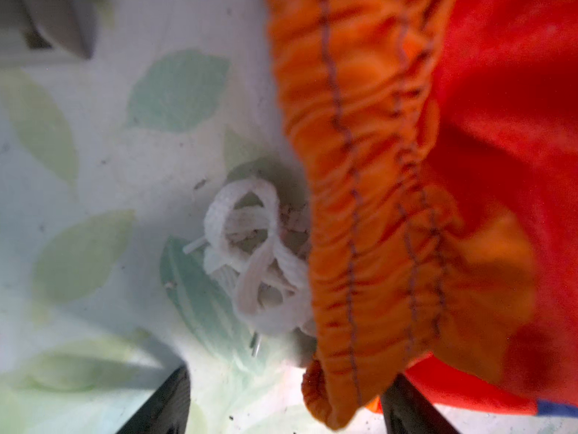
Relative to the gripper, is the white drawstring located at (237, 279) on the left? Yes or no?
yes
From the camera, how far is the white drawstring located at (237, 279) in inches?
3.1 inches
